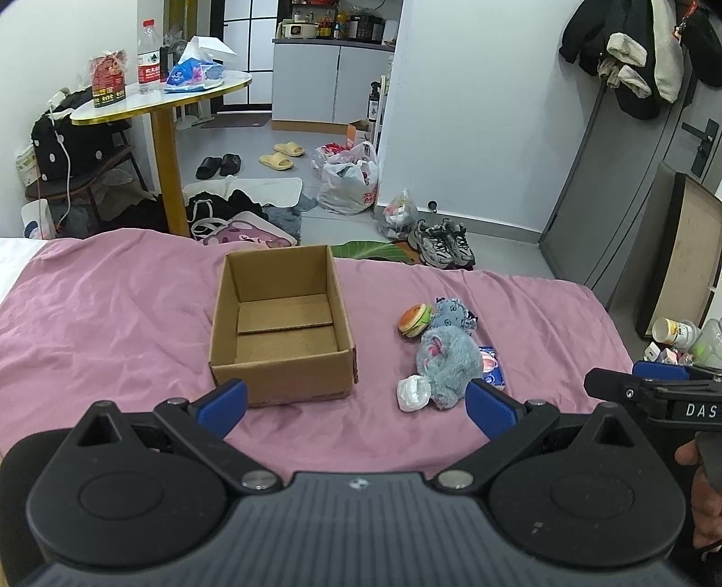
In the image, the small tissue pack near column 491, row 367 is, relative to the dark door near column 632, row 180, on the left.
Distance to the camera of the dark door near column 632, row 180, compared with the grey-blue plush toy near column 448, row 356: farther.
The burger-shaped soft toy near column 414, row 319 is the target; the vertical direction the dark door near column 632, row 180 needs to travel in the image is down.
